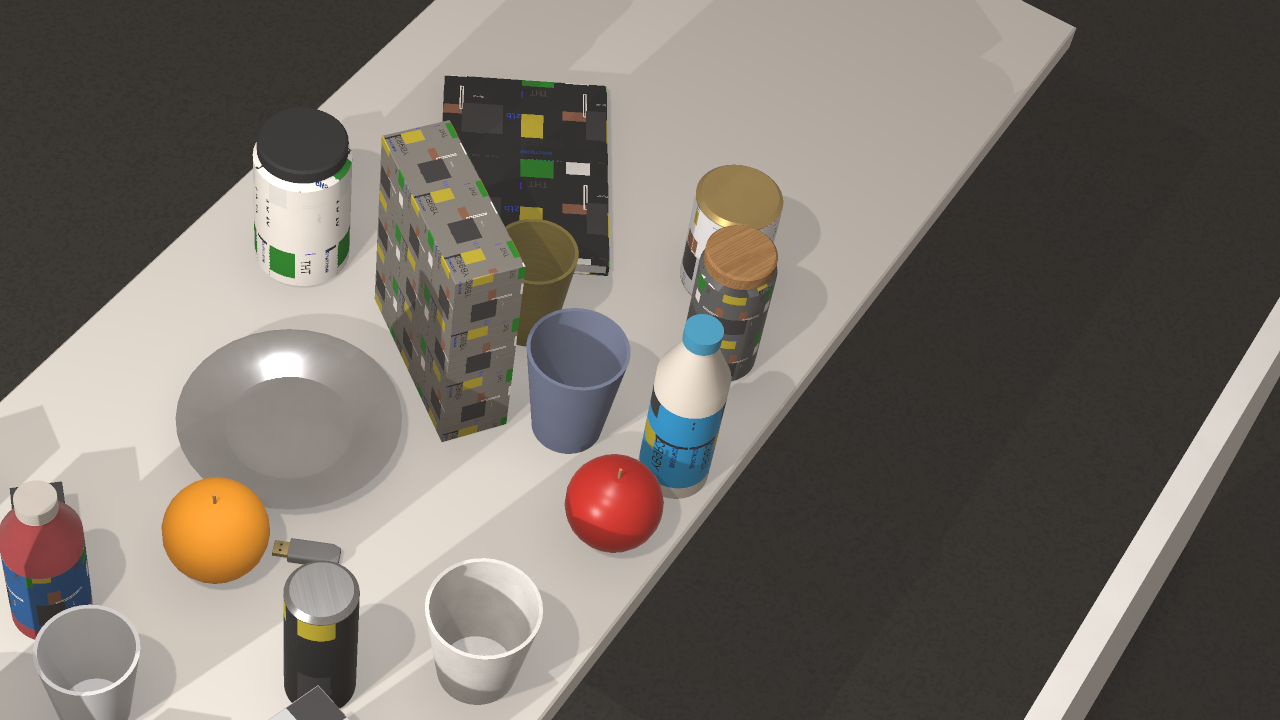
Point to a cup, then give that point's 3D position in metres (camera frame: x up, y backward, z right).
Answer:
[88, 662], at (-0.220, -1.667, -0.401)

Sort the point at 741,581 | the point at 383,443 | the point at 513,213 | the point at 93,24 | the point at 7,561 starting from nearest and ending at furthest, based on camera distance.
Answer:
1. the point at 7,561
2. the point at 383,443
3. the point at 513,213
4. the point at 741,581
5. the point at 93,24

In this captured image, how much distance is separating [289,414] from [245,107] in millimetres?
1150

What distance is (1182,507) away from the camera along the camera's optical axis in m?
1.593

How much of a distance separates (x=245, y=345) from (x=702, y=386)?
393mm

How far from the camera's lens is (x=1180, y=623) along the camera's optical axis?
2599 mm

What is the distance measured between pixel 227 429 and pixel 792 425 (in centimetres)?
101.3

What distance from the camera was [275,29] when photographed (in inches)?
118.40

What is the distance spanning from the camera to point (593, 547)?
5.852ft

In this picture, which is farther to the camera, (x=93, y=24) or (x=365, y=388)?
(x=93, y=24)

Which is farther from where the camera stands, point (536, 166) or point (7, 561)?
point (536, 166)

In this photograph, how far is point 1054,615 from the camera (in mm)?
2585

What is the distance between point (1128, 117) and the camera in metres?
3.097

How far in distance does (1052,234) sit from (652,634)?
82.1 centimetres

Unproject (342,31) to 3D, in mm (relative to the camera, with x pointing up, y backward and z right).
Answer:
(433, -3020, -392)

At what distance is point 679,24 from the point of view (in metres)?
2.187

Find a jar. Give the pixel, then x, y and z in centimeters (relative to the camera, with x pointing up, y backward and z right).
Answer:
(736, 290), at (5.6, -183.0, 7.7)

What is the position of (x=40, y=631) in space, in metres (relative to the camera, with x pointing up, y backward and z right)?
(-0.191, -1.610, -0.421)

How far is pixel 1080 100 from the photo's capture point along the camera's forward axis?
310.6 centimetres
